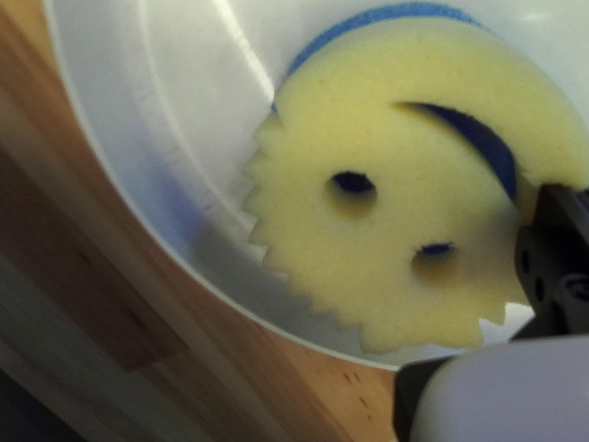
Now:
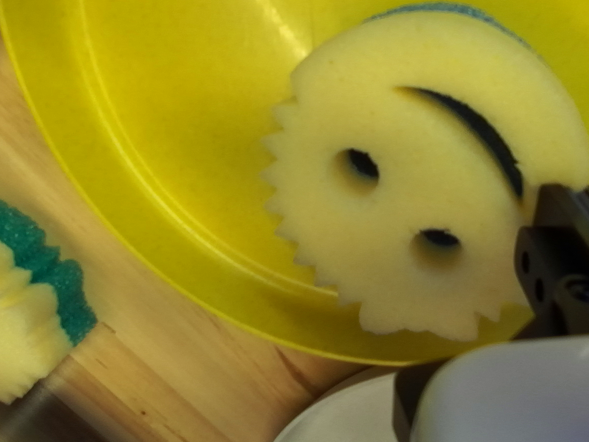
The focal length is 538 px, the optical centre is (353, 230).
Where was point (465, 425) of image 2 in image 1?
on the gripper
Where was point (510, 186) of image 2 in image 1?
moved
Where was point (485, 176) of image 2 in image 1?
moved
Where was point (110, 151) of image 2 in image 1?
out of view
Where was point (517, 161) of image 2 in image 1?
moved
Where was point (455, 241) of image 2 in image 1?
moved
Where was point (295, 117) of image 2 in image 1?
moved
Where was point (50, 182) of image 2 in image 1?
out of view
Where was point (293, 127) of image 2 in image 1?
moved
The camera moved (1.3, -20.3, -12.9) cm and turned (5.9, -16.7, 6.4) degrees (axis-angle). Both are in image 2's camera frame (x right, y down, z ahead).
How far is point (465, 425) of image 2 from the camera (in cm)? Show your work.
In image 1: it moves with the camera, so can't triangulate
Estimated depth: about 6.9 cm
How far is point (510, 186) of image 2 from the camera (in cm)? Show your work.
In image 1: it moved, so can't triangulate
Estimated depth: about 15.3 cm
